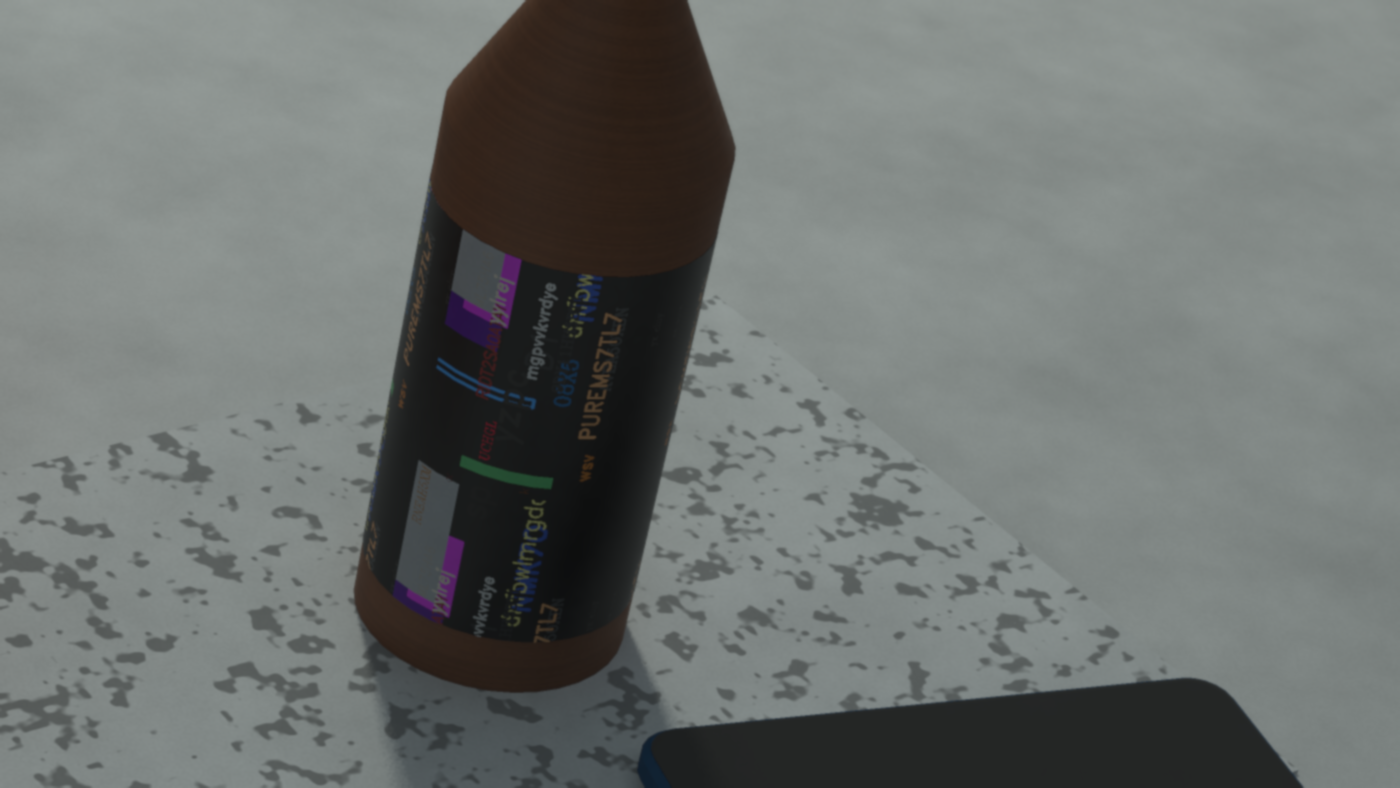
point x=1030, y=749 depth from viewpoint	90.2 centimeters
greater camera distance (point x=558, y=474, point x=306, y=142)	Point x=306, y=142
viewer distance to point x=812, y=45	121.6 centimeters
